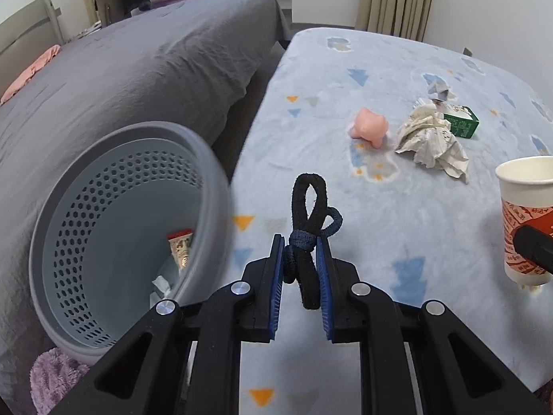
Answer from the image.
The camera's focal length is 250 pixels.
Query: Say which is more distant from the camera: the pink pig toy or the grey bed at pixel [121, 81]. Answer in a sentence.
Result: That would be the grey bed.
Query: Let's figure out how wide the pink pig toy is. Answer in a sentence.
Result: That'd be about 1.4 inches.
Query: Who's farther from the camera here, the small wrapper or the grey perforated trash basket? Tell me briefly.
Result: Probably the small wrapper.
